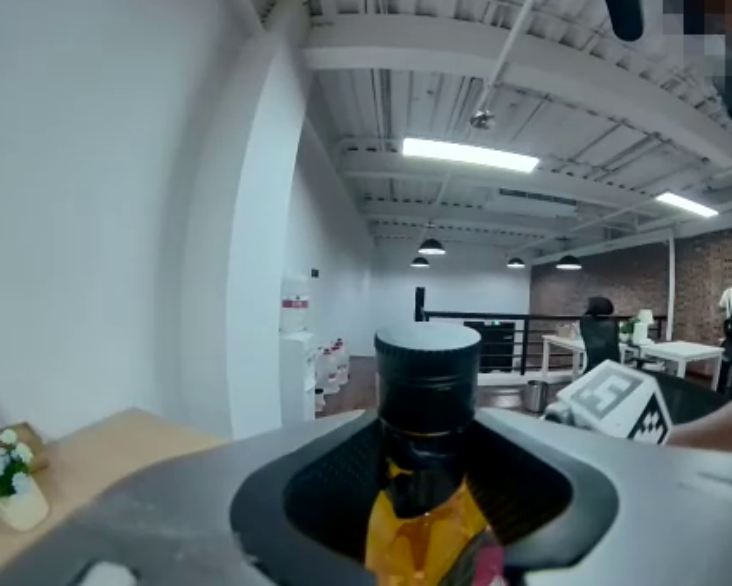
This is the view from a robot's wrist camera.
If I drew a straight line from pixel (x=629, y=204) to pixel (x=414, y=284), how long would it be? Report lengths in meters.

3.73

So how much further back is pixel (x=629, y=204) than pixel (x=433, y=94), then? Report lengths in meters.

0.69

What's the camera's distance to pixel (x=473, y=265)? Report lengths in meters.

4.36

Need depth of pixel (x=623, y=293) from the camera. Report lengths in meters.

3.21

